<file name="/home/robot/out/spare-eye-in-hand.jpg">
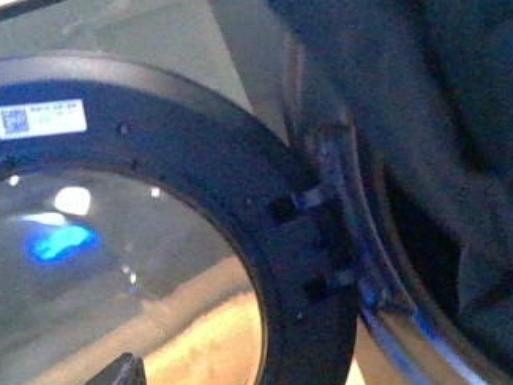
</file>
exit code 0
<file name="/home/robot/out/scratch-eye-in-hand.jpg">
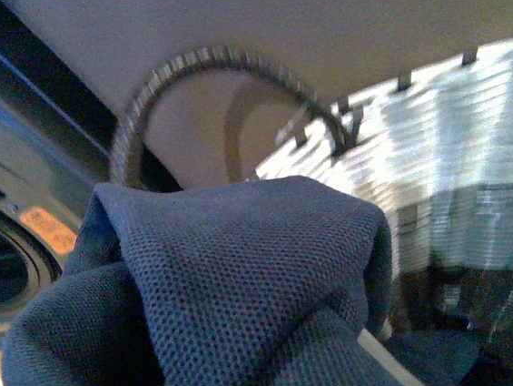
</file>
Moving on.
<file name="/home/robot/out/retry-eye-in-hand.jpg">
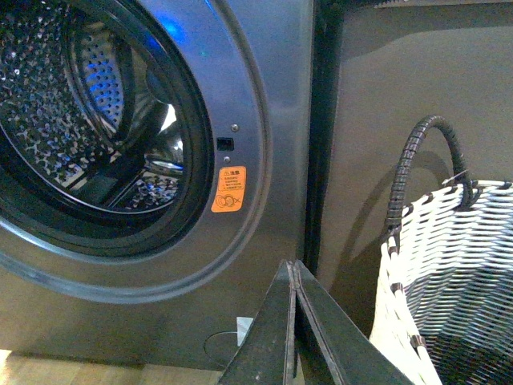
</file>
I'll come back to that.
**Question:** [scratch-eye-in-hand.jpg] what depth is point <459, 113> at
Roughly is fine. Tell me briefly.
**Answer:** It's 0.23 m away.

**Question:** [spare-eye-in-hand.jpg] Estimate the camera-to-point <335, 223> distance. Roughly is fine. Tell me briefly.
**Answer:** That's 0.57 m.

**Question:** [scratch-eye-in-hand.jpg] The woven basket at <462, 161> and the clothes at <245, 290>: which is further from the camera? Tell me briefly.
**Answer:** That would be the woven basket.

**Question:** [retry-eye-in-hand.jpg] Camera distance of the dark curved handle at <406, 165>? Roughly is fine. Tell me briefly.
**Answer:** 0.25 m, roughly.

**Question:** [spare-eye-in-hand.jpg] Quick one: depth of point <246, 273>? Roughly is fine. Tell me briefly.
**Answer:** 0.56 m from the camera.

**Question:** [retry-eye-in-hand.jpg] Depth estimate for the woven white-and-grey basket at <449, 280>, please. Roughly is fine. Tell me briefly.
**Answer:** It's 0.41 m away.

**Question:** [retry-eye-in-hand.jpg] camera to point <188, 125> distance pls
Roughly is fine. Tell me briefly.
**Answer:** Point <188, 125> sits about 0.34 m away.

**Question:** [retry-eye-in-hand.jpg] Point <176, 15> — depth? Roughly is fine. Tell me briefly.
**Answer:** Point <176, 15> sits about 0.28 m away.

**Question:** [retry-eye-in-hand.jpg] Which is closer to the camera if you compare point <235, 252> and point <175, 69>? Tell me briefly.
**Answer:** Looks like point <175, 69>.

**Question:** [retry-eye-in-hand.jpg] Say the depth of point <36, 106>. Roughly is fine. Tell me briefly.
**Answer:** It's about 0.66 m away.

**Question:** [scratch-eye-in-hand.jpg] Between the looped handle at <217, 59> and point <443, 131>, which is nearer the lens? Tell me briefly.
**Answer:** Going with the looped handle at <217, 59>.

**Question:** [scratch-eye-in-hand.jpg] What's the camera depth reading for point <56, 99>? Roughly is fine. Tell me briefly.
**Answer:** It's 0.24 m away.

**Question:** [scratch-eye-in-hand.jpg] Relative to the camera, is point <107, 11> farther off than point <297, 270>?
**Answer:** Yes

